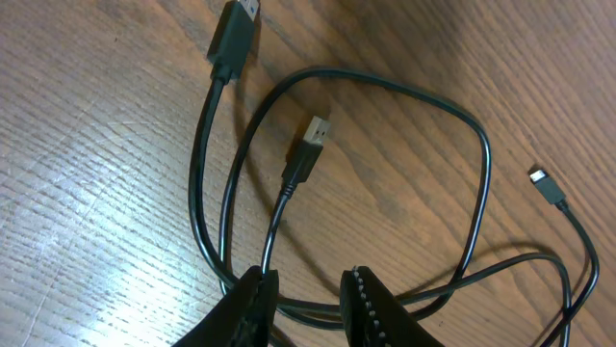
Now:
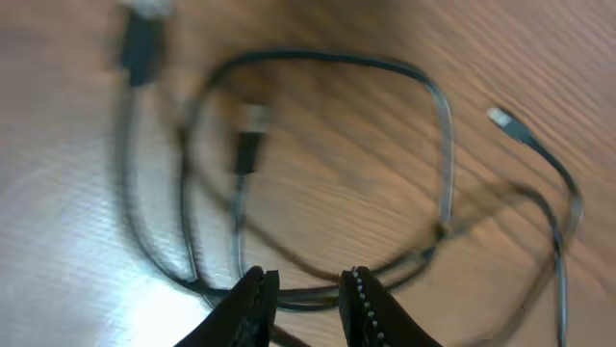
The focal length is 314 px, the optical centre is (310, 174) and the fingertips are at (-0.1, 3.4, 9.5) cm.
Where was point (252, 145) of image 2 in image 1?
[312, 157]
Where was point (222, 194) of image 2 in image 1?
[268, 196]
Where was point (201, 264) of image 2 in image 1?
[233, 259]
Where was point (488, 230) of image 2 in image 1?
[505, 283]
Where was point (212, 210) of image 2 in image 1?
[254, 210]
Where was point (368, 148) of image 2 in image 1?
[410, 181]
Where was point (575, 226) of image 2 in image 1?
[586, 298]
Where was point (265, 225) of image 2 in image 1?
[301, 235]
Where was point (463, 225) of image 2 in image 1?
[483, 273]
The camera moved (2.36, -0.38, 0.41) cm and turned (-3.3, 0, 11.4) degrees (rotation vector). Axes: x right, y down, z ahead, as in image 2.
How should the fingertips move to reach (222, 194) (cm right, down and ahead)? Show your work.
Match in image 1: (268, 196)
Lens distortion: small
Without the rotation = (268, 196) rotated by (3.3, 0, -11.4) degrees = (272, 186)
Parallax in x = 272 - 222 = 50 px
Pixels from centre = 272 - 310 = -38 px
Depth = (focal length * move right - pixels from centre * move ahead) / parallax = (314 * 2.36 - (-38) * 0.41) / 50 = (741.04 - (-15.58)) / 50 = 756.62 / 50 = 15.1 cm
Right of the camera = (x - centre x) * depth / focal length = (222 - 310) * 15.1 / 314 = -4.2 cm
Down from the camera = (y - centre y) * depth / focal length = (194 - 174) * 15.1 / 314 = 1.0 cm
From the fingertips = (right, down, depth) - fingertips = (-4.2, 1.0, 15.1) - (-0.1, 3.4, 9.5) = (-4.1, -2.4, 5.6) cm
Would the fingertips close on that exact spot? no
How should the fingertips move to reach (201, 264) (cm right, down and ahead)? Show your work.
Match in image 1: (233, 259)
Lens distortion: small
Without the rotation = (233, 259) rotated by (3.3, 0, -11.4) degrees = (250, 253)
Parallax in x = 250 - 201 = 49 px
Pixels from centre = 250 - 310 = -60 px
Depth = (focal length * move right - pixels from centre * move ahead) / parallax = (314 * 2.36 - (-60) * 0.41) / 49 = (741.04 - (-24.6)) / 49 = 765.64 / 49 = 15.6 cm
Right of the camera = (x - centre x) * depth / focal length = (201 - 310) * 15.6 / 314 = -5.4 cm
Down from the camera = (y - centre y) * depth / focal length = (264 - 174) * 15.6 / 314 = 4.5 cm
From the fingertips = (right, down, depth) - fingertips = (-5.4, 4.5, 15.6) - (-0.1, 3.4, 9.5) = (-5.3, 1.1, 6.1) cm
Would the fingertips close on that exact spot? no
